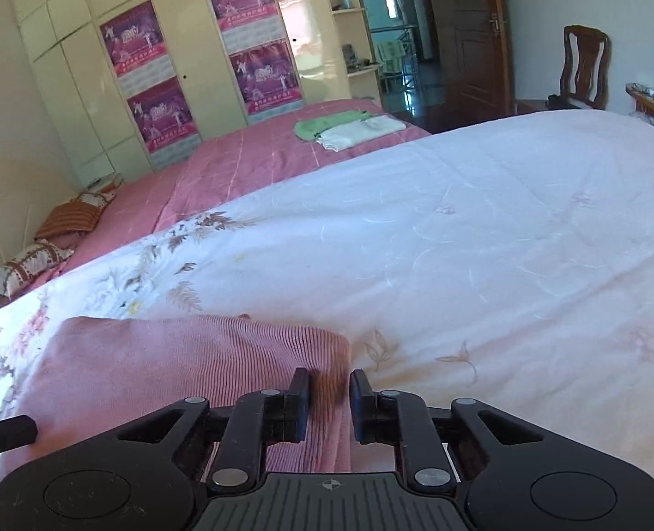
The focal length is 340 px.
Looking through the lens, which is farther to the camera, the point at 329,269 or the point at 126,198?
the point at 126,198

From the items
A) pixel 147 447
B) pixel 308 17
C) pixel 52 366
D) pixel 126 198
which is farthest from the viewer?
pixel 308 17

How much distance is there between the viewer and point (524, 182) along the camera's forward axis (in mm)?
270

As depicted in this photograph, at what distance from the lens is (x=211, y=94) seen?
2.00 metres

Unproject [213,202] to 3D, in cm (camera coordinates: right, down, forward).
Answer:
(-34.2, -19.3, 99.4)

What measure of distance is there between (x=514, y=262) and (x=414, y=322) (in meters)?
0.08

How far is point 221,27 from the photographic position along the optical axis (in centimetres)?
174.9

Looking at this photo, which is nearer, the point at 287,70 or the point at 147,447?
the point at 147,447

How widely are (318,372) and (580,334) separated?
0.15 m

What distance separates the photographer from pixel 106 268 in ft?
1.14

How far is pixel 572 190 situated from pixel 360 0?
2744 mm

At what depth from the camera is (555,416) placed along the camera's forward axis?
0.13 m

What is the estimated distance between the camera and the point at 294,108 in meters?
2.19

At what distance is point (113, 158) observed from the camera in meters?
2.04

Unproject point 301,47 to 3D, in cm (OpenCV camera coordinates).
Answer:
(-17.3, -145.4, 196.3)

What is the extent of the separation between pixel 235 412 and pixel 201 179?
1.27 meters

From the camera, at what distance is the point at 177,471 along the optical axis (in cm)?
5.3

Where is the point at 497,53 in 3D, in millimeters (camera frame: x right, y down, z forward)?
(1251, -1620, 1991)

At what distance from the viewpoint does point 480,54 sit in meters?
2.19

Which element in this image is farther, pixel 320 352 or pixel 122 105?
pixel 122 105

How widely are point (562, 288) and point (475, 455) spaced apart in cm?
16.4

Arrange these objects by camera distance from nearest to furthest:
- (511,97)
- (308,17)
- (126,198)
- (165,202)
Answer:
1. (165,202)
2. (126,198)
3. (308,17)
4. (511,97)

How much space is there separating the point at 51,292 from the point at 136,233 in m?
0.88
